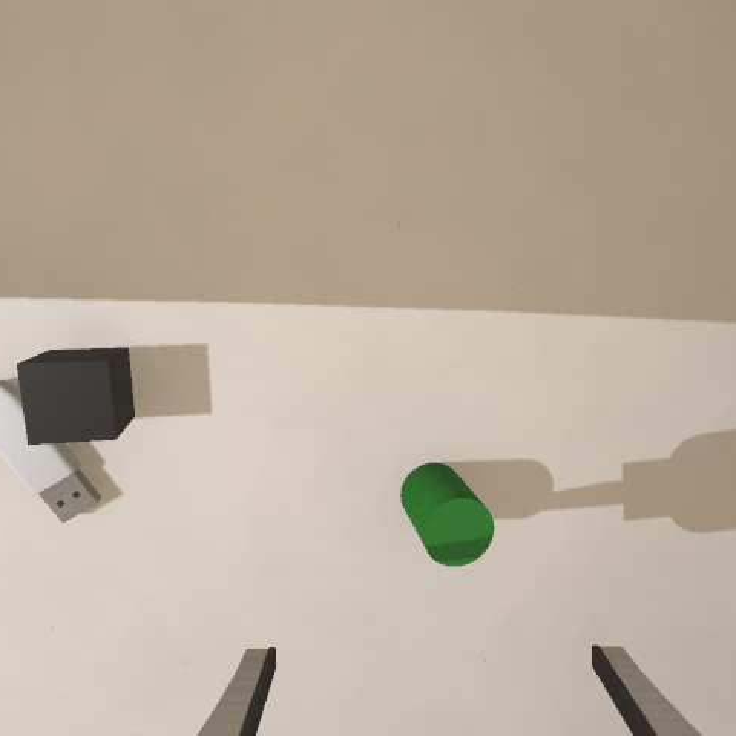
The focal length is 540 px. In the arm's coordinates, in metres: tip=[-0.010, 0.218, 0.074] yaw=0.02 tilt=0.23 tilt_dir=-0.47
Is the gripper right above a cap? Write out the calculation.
Cap: at (446, 514)
Where the gripper would land: (370, 504)
Offset right in the picture ~ 0.018 m
Offset up in the picture ~ 0.010 m
Picture right, in the arm's axes = (cos(yaw), sin(yaw)) = (cos(0.02), sin(0.02)) = (1.000, 0.020)
Picture up, in the arm's axes = (-sin(yaw), cos(yaw)) = (-0.020, 1.000)
Move = offset right * picture right + offset up * picture up = 0.018 * (1.000, 0.020) + 0.010 * (-0.020, 1.000) = (0.018, 0.010) m
New position = tip + move = (-0.010, 0.218) + (0.018, 0.010) = (0.008, 0.228) m
Distance to move = sqrt(0.018**2 + 0.010**2) = 0.021 m
Lined up (within 0.02 m)? 0.021 >= 0.02, so no
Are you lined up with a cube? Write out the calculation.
Cube: at (77, 394)
Where the gripper would land: (370, 504)
Offset right in the picture ~ -0.082 m
Offset up in the picture ~ 0.052 m
Picture right, in the arm's axes = (cos(yaw), sin(yaw)) = (cos(0.02), sin(0.02)) = (1.000, 0.020)
Picture up, in the arm's axes = (-sin(yaw), cos(yaw)) = (-0.020, 1.000)
Move = offset right * picture right + offset up * picture up = -0.082 * (1.000, 0.020) + 0.052 * (-0.020, 1.000) = (-0.083, 0.050) m
New position = tip + move = (-0.010, 0.218) + (-0.083, 0.050) = (-0.093, 0.268) m
Distance to move = sqrt((-0.083)**2 + 0.050**2) = 0.097 m
Lined up (within 0.02 m)? 0.097 >= 0.02, so no
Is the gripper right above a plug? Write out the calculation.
Plug: at (31, 462)
Where the gripper would land: (370, 504)
Offset right in the picture ~ -0.101 m
Offset up in the picture ~ 0.029 m
Picture right, in the arm's axes = (cos(yaw), sin(yaw)) = (cos(0.02), sin(0.02)) = (1.000, 0.020)
Picture up, in the arm's axes = (-sin(yaw), cos(yaw)) = (-0.020, 1.000)
Move = offset right * picture right + offset up * picture up = -0.101 * (1.000, 0.020) + 0.029 * (-0.020, 1.000) = (-0.102, 0.027) m
New position = tip + move = (-0.010, 0.218) + (-0.102, 0.027) = (-0.112, 0.245) m
Distance to move = sqrt((-0.102)**2 + 0.027**2) = 0.106 m
Lined up (within 0.02 m)? 0.106 >= 0.02, so no
